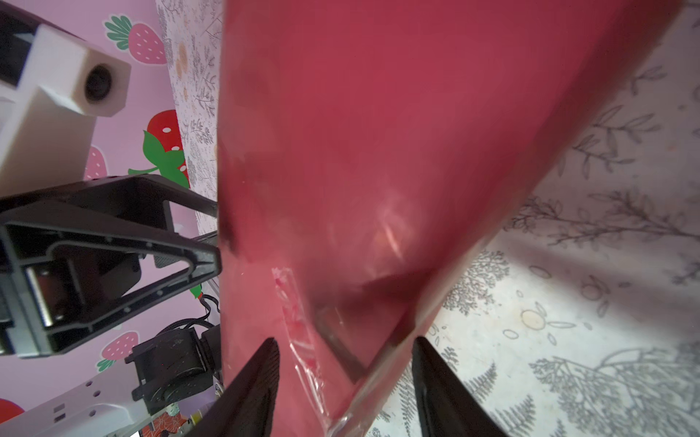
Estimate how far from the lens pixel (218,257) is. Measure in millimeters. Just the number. 133
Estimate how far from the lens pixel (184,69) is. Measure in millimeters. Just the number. 394
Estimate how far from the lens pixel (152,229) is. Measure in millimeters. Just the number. 124
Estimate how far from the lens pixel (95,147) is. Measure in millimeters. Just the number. 466
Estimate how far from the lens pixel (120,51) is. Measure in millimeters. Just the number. 459
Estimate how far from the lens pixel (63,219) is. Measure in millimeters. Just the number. 107
